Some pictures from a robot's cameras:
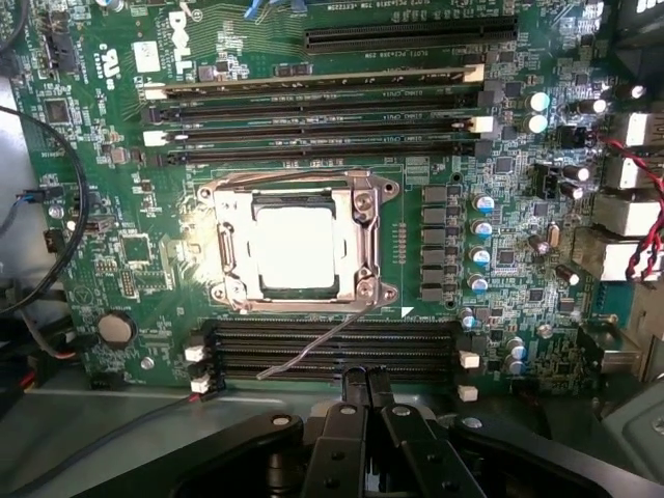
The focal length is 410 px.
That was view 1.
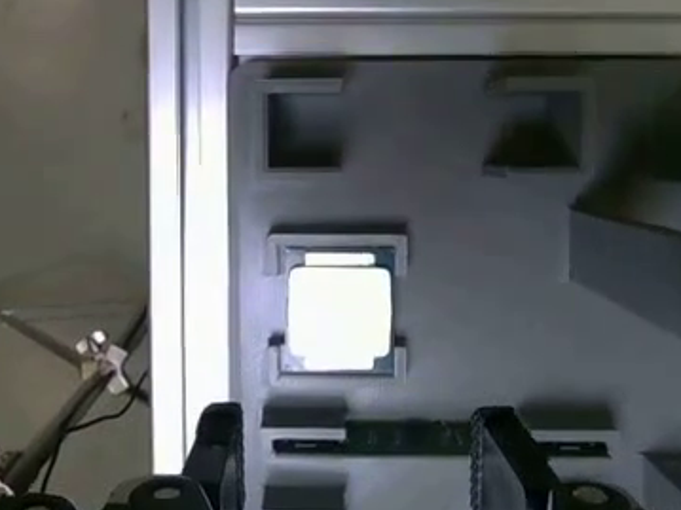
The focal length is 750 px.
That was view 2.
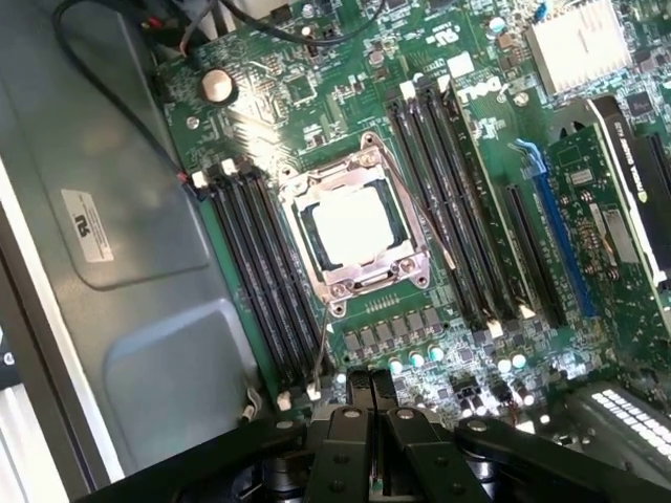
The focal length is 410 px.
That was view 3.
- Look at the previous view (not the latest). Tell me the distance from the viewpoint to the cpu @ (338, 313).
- about 12.0 inches
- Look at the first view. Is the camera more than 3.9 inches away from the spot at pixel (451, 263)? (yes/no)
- yes
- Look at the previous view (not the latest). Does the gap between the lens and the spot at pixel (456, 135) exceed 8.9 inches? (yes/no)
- yes
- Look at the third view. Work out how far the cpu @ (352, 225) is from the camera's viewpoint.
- about 10.0 inches
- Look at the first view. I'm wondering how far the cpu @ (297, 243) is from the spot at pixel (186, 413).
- about 4.7 inches
